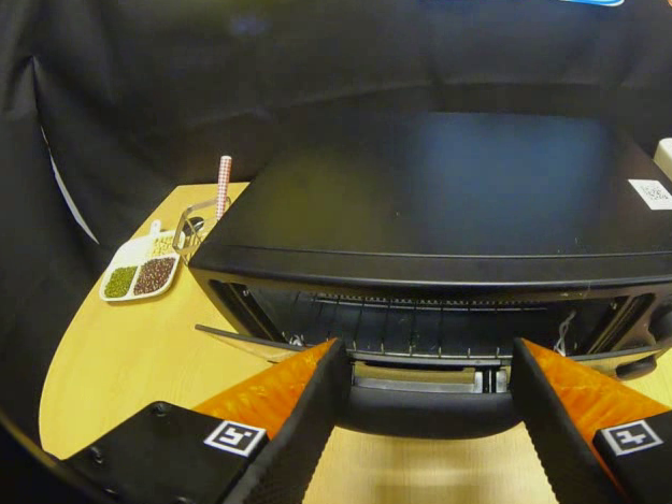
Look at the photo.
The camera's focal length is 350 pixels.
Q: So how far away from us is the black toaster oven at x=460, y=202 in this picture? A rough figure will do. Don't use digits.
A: Nineteen centimetres.
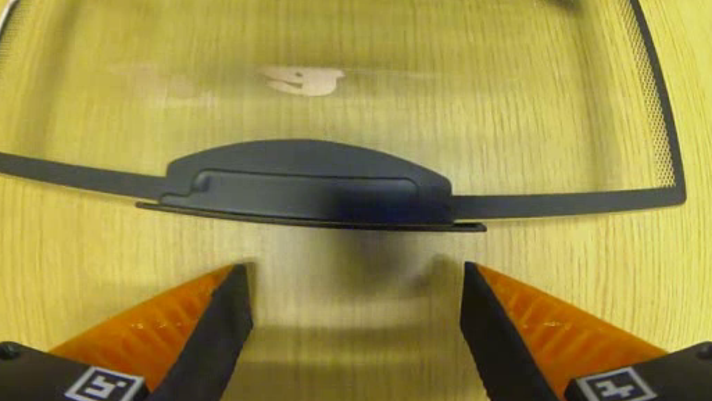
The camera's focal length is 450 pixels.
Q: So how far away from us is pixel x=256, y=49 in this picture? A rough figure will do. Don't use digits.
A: Sixteen centimetres.
